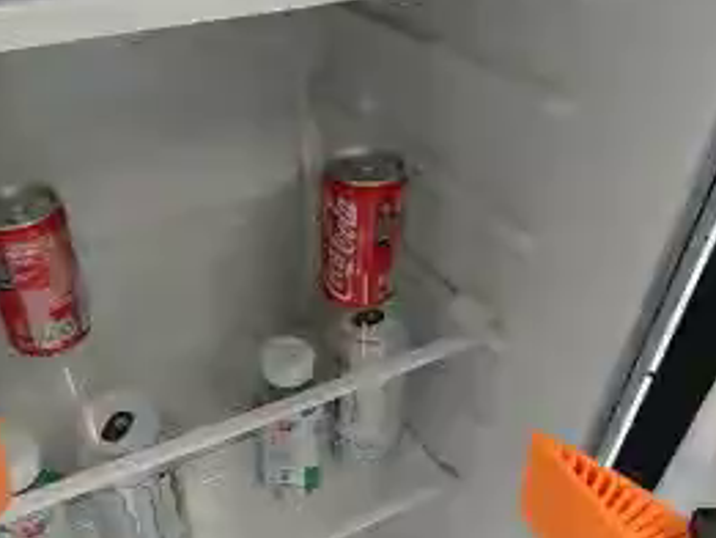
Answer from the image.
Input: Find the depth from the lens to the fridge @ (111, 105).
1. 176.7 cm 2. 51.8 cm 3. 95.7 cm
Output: 2.
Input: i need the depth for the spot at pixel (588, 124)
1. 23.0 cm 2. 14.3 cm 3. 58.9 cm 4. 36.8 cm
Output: 4.
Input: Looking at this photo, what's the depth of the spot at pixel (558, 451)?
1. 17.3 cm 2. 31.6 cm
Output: 1.
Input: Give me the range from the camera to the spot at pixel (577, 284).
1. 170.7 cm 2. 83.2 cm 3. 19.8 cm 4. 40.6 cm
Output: 4.
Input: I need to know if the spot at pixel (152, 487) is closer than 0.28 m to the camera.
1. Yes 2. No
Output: 2.
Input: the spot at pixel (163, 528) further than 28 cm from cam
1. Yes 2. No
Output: 1.
